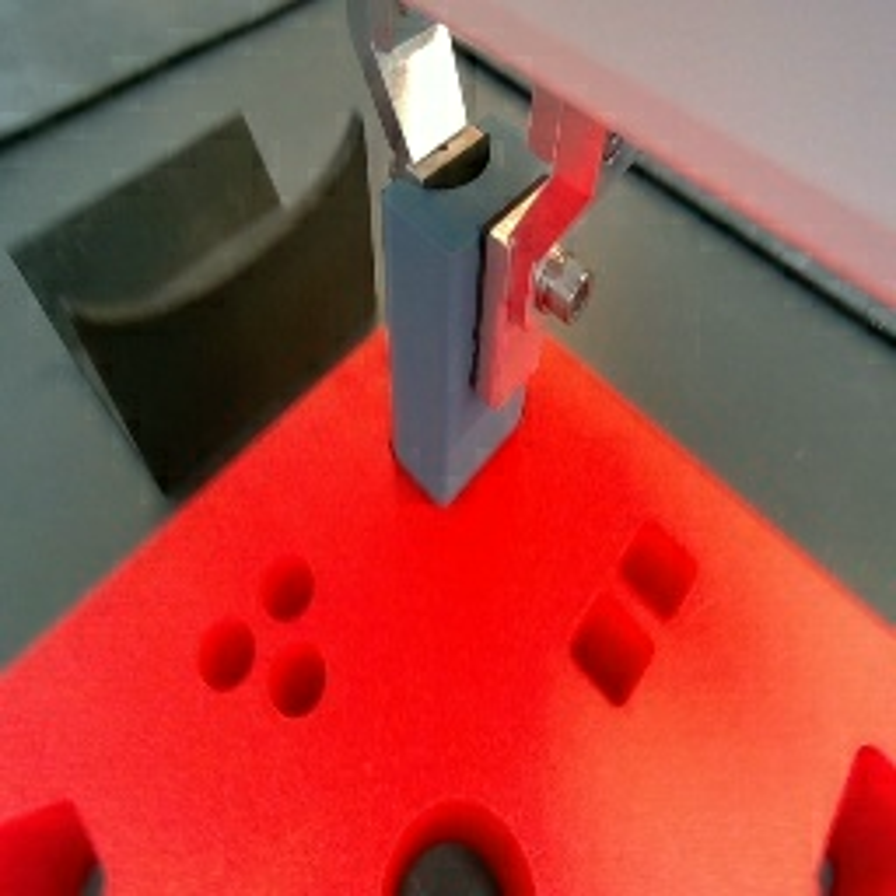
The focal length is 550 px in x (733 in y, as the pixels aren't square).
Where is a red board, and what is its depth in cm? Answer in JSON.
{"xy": [299, 747], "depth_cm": 13.4}
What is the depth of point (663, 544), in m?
0.165
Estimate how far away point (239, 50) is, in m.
0.381
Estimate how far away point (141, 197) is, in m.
0.255
